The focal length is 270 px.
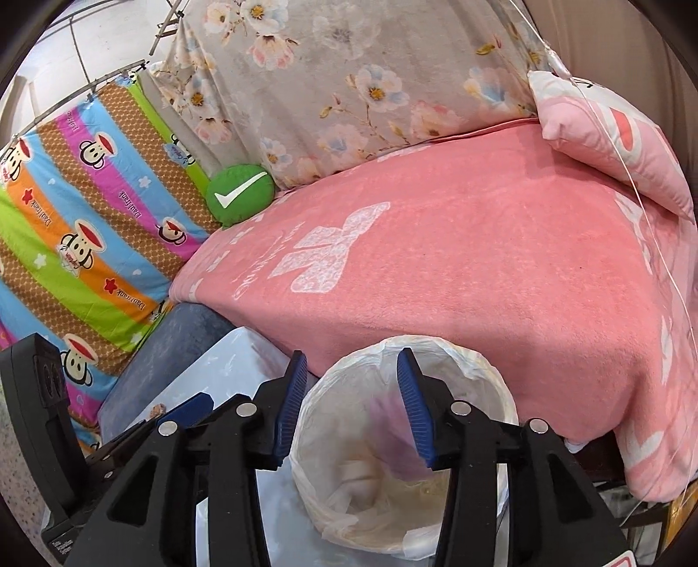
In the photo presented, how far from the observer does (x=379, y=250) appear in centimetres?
44.9

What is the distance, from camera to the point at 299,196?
39.50 inches

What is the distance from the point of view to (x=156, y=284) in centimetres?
97.3

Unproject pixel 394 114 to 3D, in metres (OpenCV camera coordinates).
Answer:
(0.136, -0.566, 0.713)

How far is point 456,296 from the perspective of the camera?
0.988 feet

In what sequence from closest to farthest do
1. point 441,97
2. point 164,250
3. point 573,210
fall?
point 573,210 → point 441,97 → point 164,250

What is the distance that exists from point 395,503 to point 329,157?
1081mm

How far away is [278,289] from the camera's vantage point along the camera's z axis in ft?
1.662

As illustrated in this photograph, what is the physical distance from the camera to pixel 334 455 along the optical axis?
32.2 centimetres

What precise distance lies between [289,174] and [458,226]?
0.955 m

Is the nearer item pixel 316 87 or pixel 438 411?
pixel 438 411

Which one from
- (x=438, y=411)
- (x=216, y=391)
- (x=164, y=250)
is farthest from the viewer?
(x=164, y=250)

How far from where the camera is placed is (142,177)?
2.802 feet

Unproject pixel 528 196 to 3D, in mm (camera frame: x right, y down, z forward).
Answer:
(286, -156, 348)

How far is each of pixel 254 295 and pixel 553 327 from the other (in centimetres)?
53.0

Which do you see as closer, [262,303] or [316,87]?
[262,303]

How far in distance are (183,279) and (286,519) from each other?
106.6 centimetres

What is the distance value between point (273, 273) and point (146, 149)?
1028 mm

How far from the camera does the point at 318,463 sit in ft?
0.939

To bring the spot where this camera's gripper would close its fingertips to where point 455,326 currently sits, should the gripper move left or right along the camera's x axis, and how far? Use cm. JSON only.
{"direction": "right", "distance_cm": 11.4}

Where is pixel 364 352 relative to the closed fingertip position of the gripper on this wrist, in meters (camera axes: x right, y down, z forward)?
(0.016, 0.038, 0.206)

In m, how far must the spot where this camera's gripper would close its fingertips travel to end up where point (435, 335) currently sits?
0.196

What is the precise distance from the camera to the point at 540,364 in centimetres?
23.0

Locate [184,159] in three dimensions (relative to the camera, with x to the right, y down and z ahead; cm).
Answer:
(-82.0, -65.6, 102.4)

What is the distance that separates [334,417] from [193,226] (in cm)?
118.0

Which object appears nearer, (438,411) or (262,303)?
(438,411)

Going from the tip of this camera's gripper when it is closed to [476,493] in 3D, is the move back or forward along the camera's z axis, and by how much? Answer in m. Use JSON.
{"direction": "back", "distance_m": 0.082}
